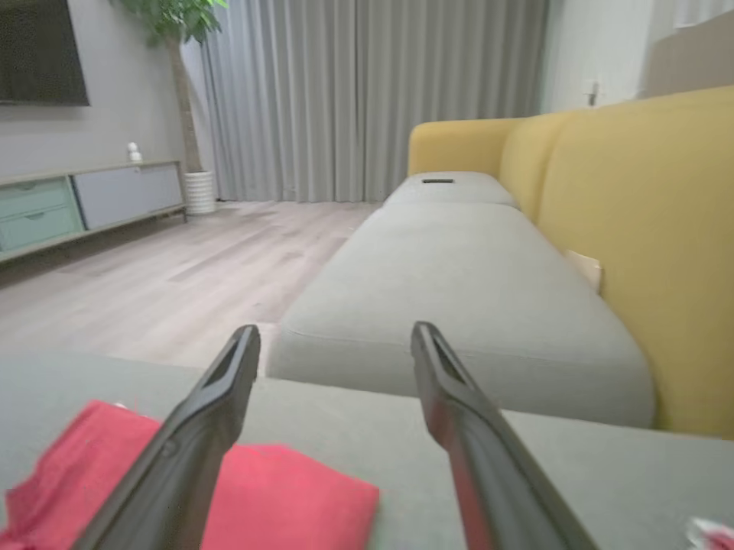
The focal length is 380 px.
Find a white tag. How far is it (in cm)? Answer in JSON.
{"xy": [586, 266], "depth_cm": 78.7}
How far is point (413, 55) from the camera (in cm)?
313.3
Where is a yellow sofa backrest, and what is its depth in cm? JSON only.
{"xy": [682, 195], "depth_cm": 51.1}
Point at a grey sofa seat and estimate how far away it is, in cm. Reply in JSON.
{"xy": [450, 264], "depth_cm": 74.6}
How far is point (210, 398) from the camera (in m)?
0.08
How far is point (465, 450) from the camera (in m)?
0.07
